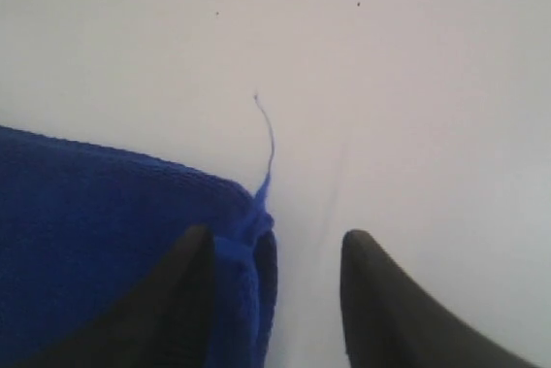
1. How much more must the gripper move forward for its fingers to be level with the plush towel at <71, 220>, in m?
0.039 m
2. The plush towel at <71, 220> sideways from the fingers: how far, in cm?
6.7 cm to the left
